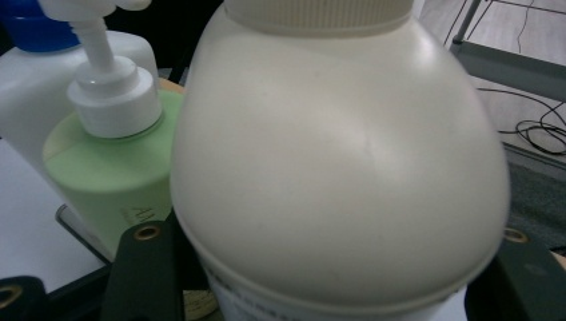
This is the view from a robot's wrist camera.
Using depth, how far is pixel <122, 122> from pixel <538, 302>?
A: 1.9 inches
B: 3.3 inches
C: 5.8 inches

C

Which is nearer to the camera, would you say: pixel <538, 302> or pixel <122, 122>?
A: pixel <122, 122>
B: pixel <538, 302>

B

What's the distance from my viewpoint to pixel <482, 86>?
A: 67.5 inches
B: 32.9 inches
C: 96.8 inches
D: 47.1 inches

A

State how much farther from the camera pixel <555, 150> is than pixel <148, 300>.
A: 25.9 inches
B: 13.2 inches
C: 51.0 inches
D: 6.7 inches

C

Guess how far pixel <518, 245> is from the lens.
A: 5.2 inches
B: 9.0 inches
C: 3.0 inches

C

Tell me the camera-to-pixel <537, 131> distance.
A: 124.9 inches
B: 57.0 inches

B

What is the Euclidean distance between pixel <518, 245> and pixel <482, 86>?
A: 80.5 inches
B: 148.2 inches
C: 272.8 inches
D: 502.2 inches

A

